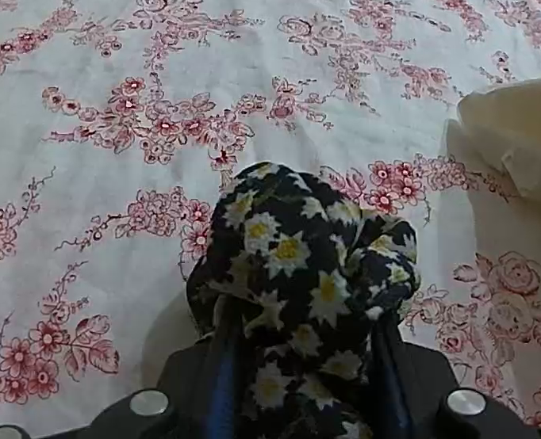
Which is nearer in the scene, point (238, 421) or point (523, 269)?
point (238, 421)

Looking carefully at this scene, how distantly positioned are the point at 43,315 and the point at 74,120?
0.268 feet

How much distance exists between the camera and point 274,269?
0.10m

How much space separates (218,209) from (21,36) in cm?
17.5

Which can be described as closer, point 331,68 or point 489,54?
point 331,68

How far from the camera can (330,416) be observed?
9.6 centimetres

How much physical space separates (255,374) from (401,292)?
0.04 metres

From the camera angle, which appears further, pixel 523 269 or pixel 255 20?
pixel 255 20

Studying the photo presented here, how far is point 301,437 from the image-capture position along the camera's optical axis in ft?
0.33

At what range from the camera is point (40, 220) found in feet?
0.48

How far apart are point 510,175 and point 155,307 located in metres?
0.14

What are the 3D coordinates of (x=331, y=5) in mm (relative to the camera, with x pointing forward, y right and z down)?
(245, 31, -115)

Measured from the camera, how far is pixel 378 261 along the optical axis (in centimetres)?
10.0

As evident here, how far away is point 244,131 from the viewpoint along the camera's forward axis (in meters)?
0.18

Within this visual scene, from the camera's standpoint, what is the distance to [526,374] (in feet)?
0.41

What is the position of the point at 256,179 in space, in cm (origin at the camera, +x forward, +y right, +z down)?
(11.1, -0.3, -0.9)

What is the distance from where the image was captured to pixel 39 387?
0.12 m

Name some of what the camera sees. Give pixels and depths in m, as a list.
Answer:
- dark daisy-print fabric scrunchie (301,265): 0.097 m
